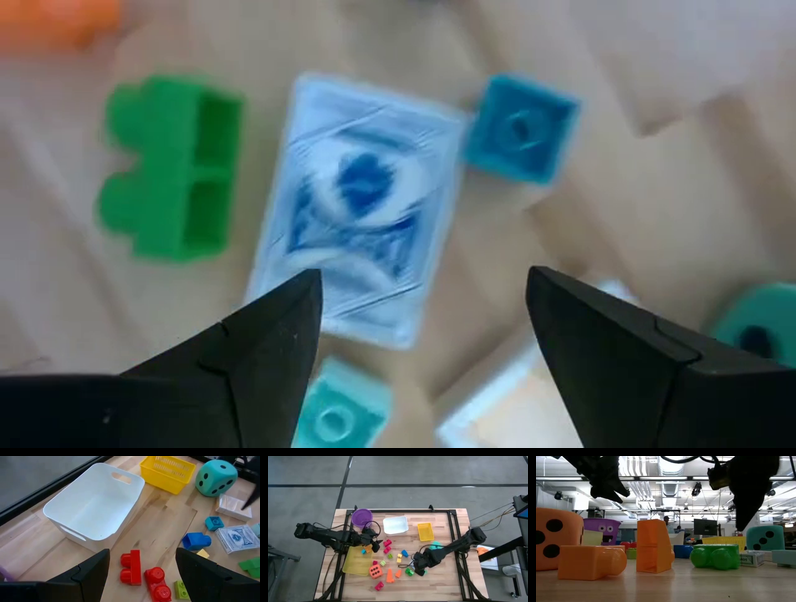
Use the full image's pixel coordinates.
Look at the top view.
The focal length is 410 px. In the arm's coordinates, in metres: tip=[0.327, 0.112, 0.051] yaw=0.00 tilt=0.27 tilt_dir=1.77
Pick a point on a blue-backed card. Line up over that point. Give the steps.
Blue-backed card: pixel (355, 208)
Spot straight below the gripper: (431, 260)
Offset right in the image: about -0.029 m
Offset up in the image: about 0.019 m
Image right, in the arm's axes = (cos(yaw), sin(yaw)) = (cos(0.00), sin(0.00)) = (1.000, 0.000)
Image up, in the arm's axes = (-sin(yaw), cos(yaw)) = (0.000, 1.000)
Move = offset right * image right + offset up * image up = -0.029 * (1.000, 0.000) + 0.019 * (0.000, 1.000) = (-0.029, 0.019) m
Target = tip + move = (0.327, 0.112) + (-0.029, 0.019) = (0.298, 0.131) m
Length of the move = sqrt((-0.029)^2 + 0.019^2) = 0.035 m
Already lined up (within 0.02 m)? 0.035 >= 0.02, so no
